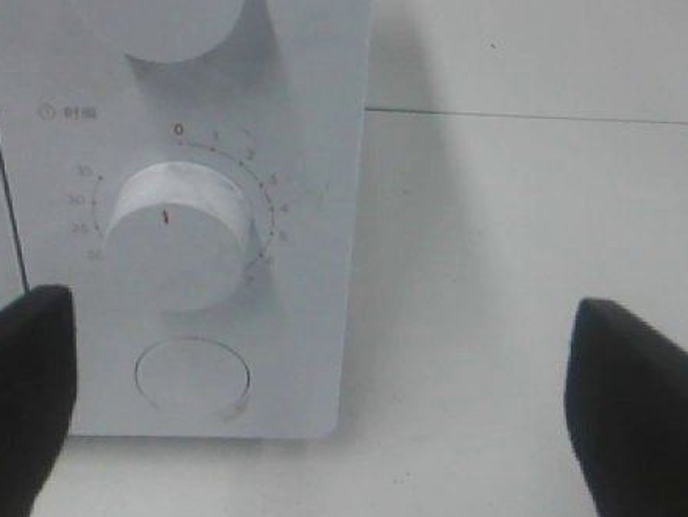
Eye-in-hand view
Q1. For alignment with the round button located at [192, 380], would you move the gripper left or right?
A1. left

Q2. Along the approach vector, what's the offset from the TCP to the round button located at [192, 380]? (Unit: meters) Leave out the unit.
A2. 0.096

